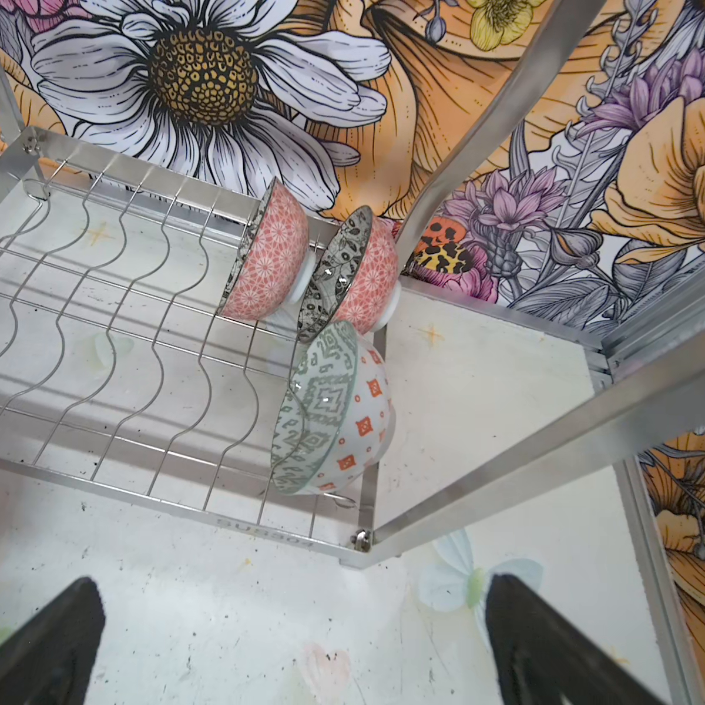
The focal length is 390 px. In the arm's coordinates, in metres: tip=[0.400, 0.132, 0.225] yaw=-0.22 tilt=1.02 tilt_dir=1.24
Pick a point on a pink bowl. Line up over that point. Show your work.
Pink bowl: pixel (267, 256)
Going straight down, the gripper lands at: (232, 617)
Offset right in the picture ~ 0.001 m
Offset up in the picture ~ 0.210 m
Picture right, in the arm's axes = (cos(yaw), sin(yaw)) = (cos(-0.22), sin(-0.22)) = (0.976, -0.218)
Picture up, in the arm's axes = (-sin(yaw), cos(yaw)) = (0.218, 0.976)
Move = offset right * picture right + offset up * picture up = 0.001 * (0.976, -0.218) + 0.210 * (0.218, 0.976) = (0.047, 0.205) m
Goal = tip + move = (0.400, 0.132) + (0.047, 0.205) = (0.447, 0.337) m
Distance to move = sqrt(0.047**2 + 0.205**2) = 0.210 m
Lined up before moving (within 0.02 m)? 0.210 >= 0.02, so no
